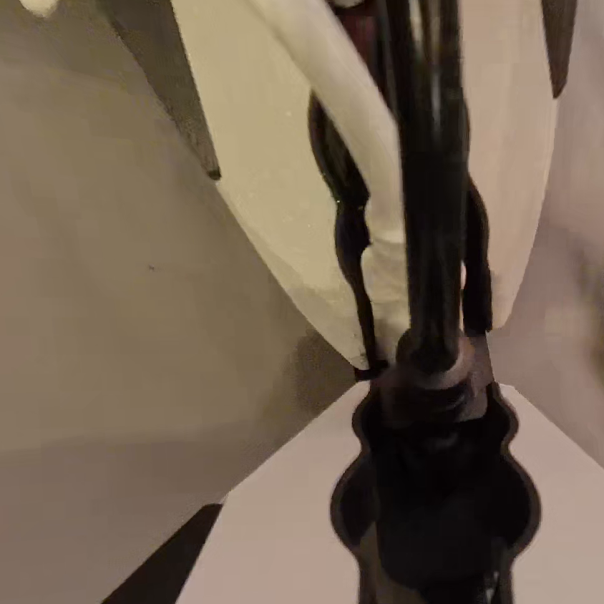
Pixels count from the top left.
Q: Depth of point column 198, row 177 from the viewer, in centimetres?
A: 22.9 centimetres
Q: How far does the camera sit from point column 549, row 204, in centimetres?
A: 19.7 centimetres
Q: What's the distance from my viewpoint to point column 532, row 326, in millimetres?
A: 180 millimetres
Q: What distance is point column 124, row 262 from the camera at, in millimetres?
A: 220 millimetres
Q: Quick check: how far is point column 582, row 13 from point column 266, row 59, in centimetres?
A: 15.2 centimetres
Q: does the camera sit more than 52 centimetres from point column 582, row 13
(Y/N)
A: N
